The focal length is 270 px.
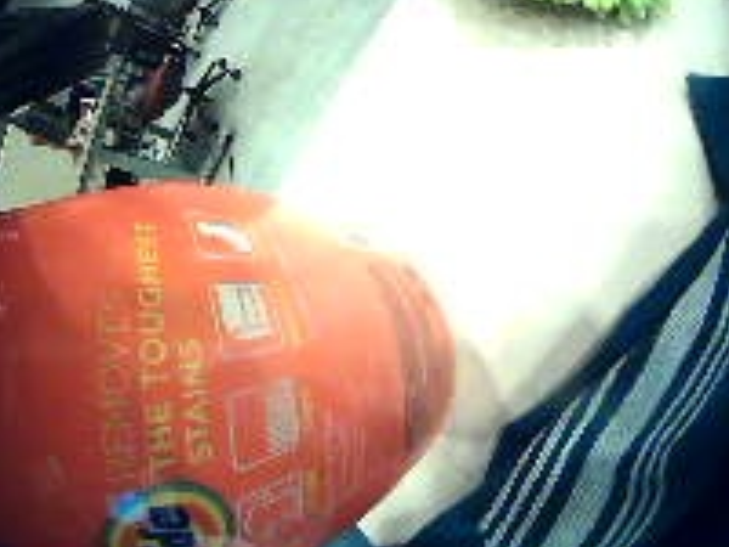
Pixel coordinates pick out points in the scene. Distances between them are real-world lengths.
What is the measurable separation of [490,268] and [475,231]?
0.69 inches

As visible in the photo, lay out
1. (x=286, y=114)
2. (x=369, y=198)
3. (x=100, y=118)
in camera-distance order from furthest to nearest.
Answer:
(x=286, y=114) → (x=100, y=118) → (x=369, y=198)

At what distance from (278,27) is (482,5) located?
1822 millimetres

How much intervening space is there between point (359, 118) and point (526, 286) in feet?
0.448

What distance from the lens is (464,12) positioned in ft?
0.386

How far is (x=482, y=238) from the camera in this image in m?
0.124

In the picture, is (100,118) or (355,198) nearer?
(355,198)

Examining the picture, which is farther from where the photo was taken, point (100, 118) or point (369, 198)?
point (100, 118)

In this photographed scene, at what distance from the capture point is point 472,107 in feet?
0.404

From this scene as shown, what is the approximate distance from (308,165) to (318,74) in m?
1.172

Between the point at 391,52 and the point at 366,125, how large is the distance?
56mm

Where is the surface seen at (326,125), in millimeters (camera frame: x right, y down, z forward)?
(-24, -106, 179)

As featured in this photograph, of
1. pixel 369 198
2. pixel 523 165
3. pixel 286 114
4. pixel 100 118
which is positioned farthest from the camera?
pixel 286 114

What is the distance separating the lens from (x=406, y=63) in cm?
14.2

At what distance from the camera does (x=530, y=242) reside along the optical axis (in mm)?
112

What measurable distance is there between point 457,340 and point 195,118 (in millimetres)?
2276

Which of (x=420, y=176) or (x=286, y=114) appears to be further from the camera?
(x=286, y=114)

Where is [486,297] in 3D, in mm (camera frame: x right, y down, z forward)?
(54, 12, 122)

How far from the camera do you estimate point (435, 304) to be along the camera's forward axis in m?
0.133

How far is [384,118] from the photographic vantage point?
5.97 inches

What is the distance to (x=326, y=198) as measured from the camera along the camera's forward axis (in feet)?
0.580

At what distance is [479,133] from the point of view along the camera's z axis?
0.401ft

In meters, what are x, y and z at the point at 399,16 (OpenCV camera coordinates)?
(0.038, -0.176, 0.143)
